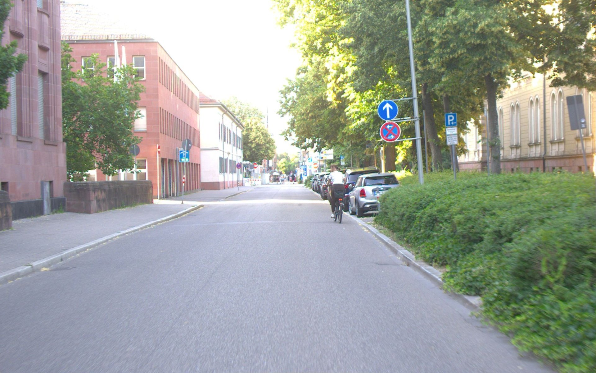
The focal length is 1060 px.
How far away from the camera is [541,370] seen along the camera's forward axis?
323 inches

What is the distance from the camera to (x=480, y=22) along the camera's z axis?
3056 cm

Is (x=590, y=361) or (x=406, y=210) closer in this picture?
(x=590, y=361)

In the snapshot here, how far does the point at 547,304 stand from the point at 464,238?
7.34 metres

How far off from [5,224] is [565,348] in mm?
19371

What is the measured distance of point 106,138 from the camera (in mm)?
43393

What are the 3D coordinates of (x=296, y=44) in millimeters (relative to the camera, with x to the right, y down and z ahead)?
(37, -6519, 50758)

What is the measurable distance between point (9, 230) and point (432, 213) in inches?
435

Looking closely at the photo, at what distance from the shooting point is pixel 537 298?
32.3ft

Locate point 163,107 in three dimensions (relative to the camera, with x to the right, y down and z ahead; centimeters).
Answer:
(-787, -443, 6300)

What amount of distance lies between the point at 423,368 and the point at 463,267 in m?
7.59

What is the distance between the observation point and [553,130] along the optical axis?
2986 inches

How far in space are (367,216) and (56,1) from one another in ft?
42.3

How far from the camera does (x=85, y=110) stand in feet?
141

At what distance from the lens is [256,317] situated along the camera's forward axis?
447 inches

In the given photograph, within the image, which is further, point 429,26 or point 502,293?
point 429,26

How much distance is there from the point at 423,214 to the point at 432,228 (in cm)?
245

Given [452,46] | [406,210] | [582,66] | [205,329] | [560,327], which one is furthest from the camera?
[582,66]

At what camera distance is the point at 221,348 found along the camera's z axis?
9.26m

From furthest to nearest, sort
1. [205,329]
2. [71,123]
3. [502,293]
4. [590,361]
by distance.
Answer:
[71,123] > [502,293] > [205,329] > [590,361]

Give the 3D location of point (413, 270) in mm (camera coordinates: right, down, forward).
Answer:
(1935, 1428, 17450)

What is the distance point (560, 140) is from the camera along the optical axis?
240 feet

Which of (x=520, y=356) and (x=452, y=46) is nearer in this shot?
(x=520, y=356)
